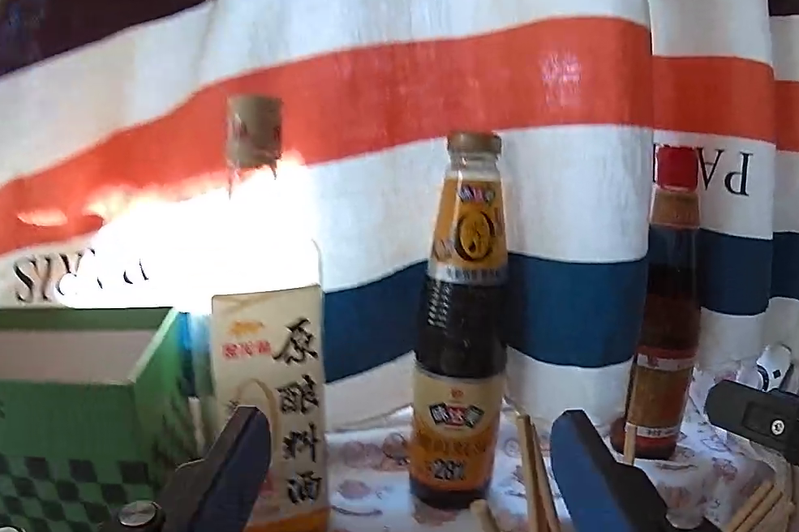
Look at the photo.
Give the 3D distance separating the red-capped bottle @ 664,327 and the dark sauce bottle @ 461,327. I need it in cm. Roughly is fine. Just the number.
18

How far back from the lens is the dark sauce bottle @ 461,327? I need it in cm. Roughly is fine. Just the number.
29

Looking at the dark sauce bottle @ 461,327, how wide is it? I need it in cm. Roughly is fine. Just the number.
5

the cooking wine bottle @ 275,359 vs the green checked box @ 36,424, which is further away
cooking wine bottle

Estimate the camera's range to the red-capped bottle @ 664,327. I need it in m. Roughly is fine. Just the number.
0.35

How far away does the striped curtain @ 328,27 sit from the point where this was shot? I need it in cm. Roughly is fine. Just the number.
25

